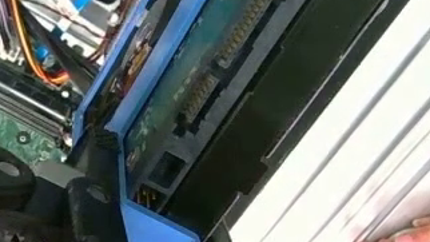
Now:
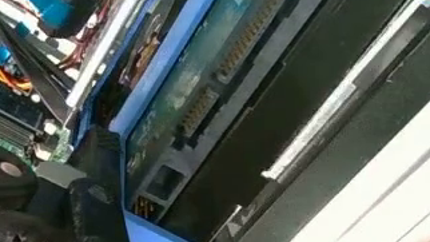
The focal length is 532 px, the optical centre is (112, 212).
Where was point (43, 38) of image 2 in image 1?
[74, 34]
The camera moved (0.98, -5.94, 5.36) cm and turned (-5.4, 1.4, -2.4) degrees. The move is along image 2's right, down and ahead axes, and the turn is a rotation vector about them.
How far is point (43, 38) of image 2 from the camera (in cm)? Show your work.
In image 1: (74, 34)
Lens distortion: small
Without the rotation = (74, 34) rotated by (5.4, -1.4, 2.4) degrees = (68, -26)
Disparity in y = -26 - 38 = -64 px
Pixels from centre = -26 - 212 = -238 px
Depth = (focal length × move down - pixels from centre × move ahead) / disparity = (532 × (-5.94) - (-238) × 5.36) / (-64) = (-3160.08 - (-1275.68)) / (-64) = -1884.4 / (-64) = 29.4 cm
